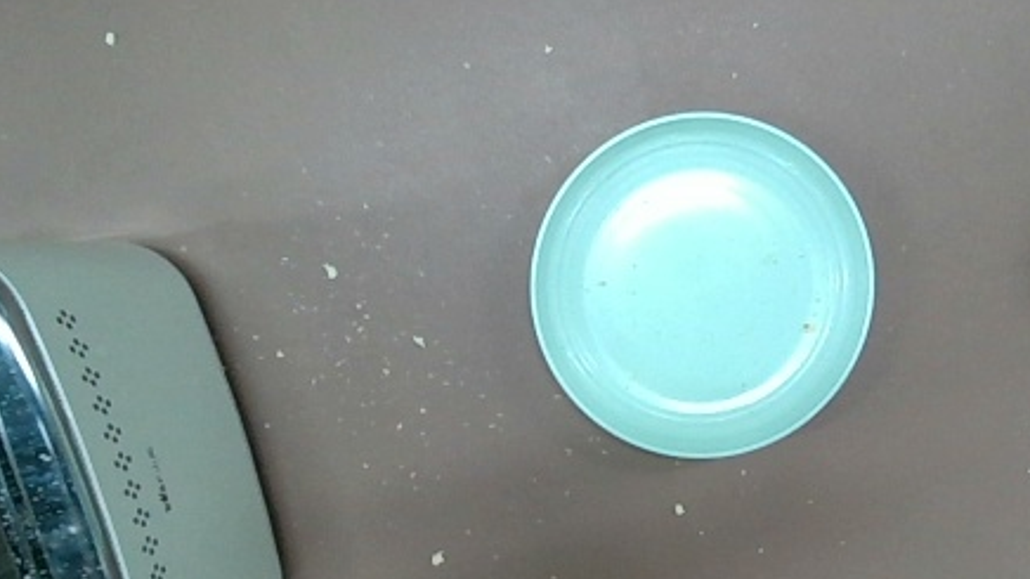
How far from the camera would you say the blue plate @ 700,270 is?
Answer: 54.3 cm
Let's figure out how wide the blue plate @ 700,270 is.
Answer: 19.8 cm
